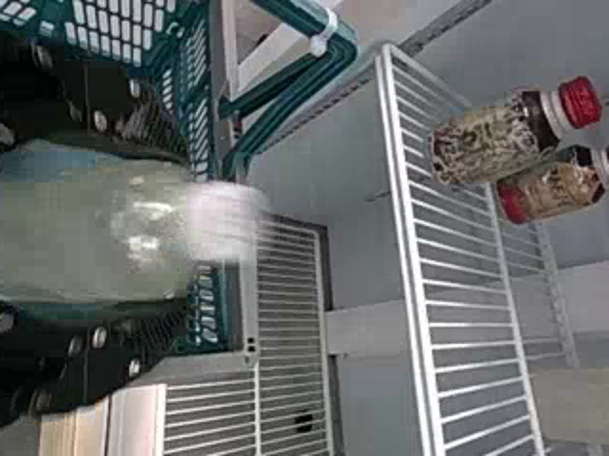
more distant of the spot at pixel [455, 67] / the spot at pixel [564, 95] - the spot at pixel [455, 67]
measured depth of the spot at pixel [216, 246] - 160mm
farther item, the spot at pixel [583, 329] vs the spot at pixel [120, 82] - the spot at pixel [583, 329]
the spot at pixel [282, 409] z-depth - 754mm
Euclidean the spot at pixel [583, 329]–the spot at pixel [282, 409] - 507mm
